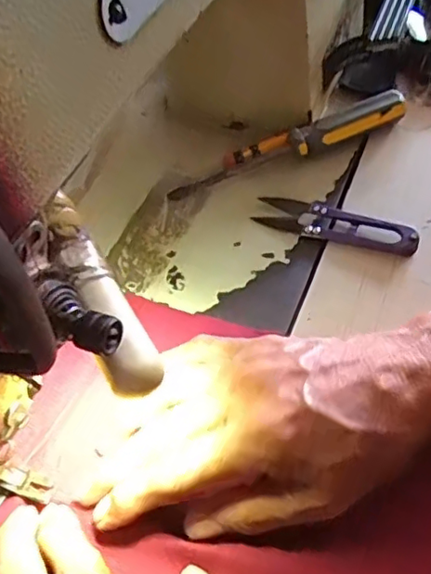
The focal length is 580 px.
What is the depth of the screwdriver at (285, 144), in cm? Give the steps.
Edges: (168, 193), (405, 102)
Physical size across the line of sight ≈ 16.7 cm
Size in the image = sqrt((405 - 168)^2 + (193 - 102)^2) = 254 px
Depth = focal length * physical size / size in the image = 580 * 16.7 / 254 = 38.1 cm
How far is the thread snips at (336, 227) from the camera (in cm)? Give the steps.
Edges: (252, 217), (417, 249)
Physical size across the line of sight ≈ 10.3 cm
Size in the image = sqrt((417 - 252)^2 + (249 - 217)^2) = 168 px
Depth = focal length * physical size / size in the image = 580 * 10.3 / 168 = 35.6 cm
